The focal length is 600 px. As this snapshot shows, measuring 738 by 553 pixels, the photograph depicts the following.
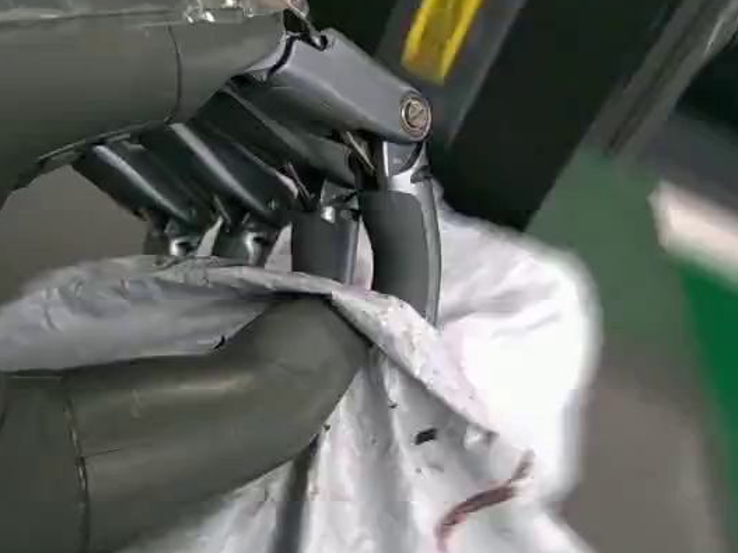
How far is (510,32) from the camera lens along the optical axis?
23.8 centimetres

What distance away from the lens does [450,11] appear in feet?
0.786

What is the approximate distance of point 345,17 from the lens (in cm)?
25.4

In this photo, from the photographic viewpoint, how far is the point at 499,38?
24.0 centimetres

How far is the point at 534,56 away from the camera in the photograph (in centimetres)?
24.0

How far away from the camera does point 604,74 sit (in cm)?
23.6

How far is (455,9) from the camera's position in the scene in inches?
9.39

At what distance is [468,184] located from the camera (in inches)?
11.03

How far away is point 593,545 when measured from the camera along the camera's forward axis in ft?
0.814
